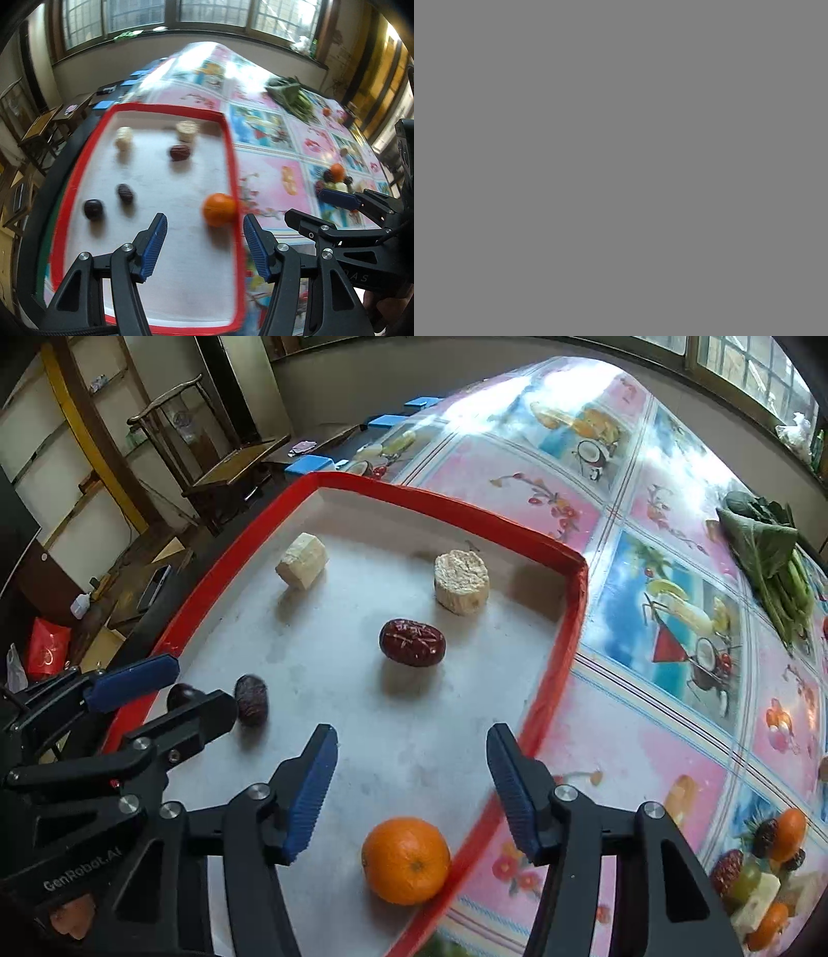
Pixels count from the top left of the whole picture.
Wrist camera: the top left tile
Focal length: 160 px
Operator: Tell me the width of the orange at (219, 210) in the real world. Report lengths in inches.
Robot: My estimate is 1.4 in.
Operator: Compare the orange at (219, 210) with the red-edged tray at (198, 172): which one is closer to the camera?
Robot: The orange is the nearer one.
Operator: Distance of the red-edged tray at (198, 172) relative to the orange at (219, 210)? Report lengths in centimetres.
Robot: Around 7.3 cm, point to point.
